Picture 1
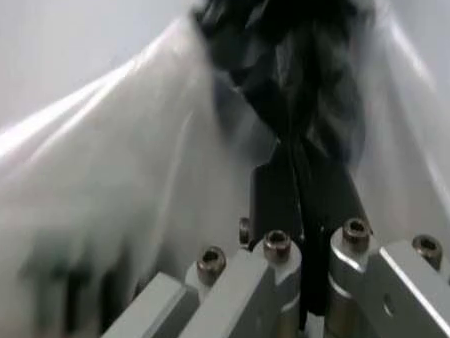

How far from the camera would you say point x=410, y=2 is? Approx. 14.5 cm.
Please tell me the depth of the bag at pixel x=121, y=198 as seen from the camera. Approx. 17.2 cm.
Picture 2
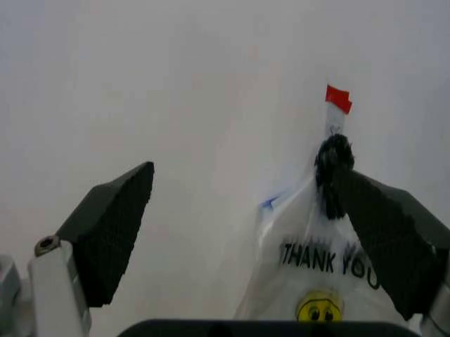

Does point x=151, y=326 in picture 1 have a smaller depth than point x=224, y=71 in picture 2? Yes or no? Yes.
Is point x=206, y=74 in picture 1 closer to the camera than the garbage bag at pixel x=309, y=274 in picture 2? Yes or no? Yes.
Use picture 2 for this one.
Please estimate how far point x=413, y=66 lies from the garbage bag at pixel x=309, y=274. Approx. 39.9 cm.
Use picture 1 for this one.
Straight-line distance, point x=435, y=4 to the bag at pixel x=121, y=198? Approx. 16.9 cm.
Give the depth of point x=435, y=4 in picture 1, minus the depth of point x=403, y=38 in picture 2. -33.3 cm.
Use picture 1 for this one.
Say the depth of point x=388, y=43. Approx. 14.7 cm.
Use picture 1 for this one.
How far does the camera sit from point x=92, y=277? Approx. 17.5 cm.
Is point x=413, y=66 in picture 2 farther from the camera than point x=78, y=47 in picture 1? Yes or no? Yes.
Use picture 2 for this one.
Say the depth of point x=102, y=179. Approx. 39.5 cm.
